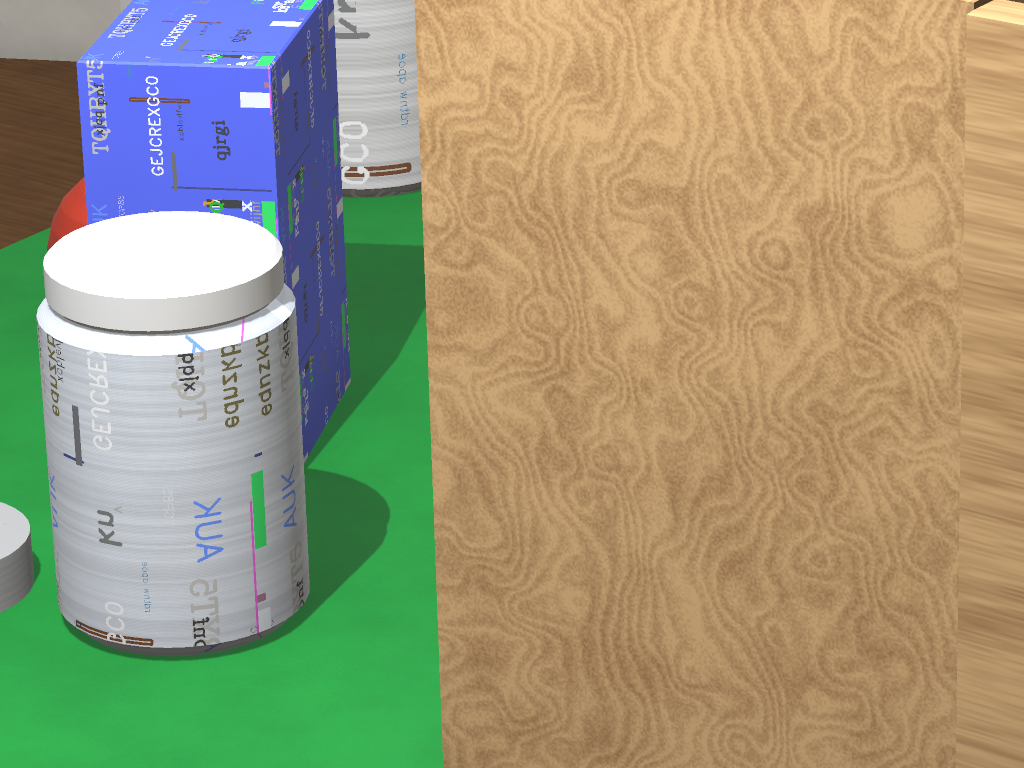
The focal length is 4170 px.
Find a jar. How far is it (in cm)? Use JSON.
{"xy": [173, 432], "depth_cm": 133.3}
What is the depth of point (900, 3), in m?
1.06
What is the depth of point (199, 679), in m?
1.35
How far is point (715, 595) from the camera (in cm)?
116.1
